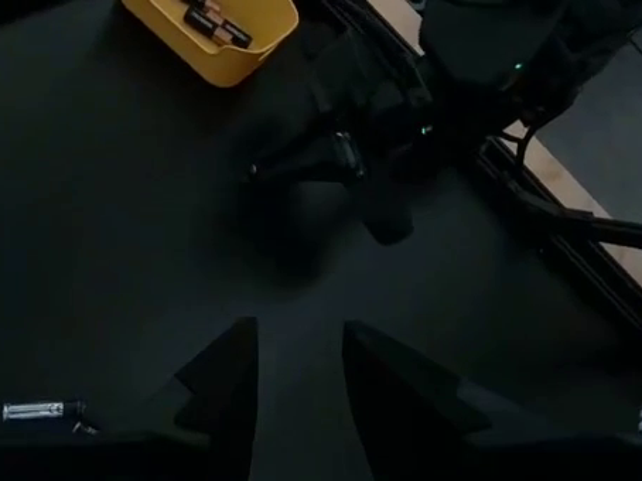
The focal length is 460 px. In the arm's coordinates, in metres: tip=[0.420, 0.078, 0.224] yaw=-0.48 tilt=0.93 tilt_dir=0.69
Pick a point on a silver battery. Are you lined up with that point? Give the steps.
Silver battery: at (34, 412)
Where the gripper would land, going straight down: (112, 436)
Offset right in the picture ≈ -0.046 m
Offset up in the picture ≈ 0.010 m
Picture right, in the arm's axes = (cos(yaw), sin(yaw)) = (cos(-0.48), sin(-0.48)) = (0.887, -0.462)
Picture up, in the arm's axes = (-sin(yaw), cos(yaw)) = (0.462, 0.887)
Move = offset right × picture right + offset up × picture up = -0.046 × (0.887, -0.462) + 0.010 × (0.462, 0.887) = (-0.036, 0.030) m
Target = tip + move = (0.420, 0.078) + (-0.036, 0.030) = (0.384, 0.108) m
Distance to move = √((-0.036)² + 0.030²) = 0.047 m
Lined up (within 0.02 m)? 0.047 ≥ 0.02, so no
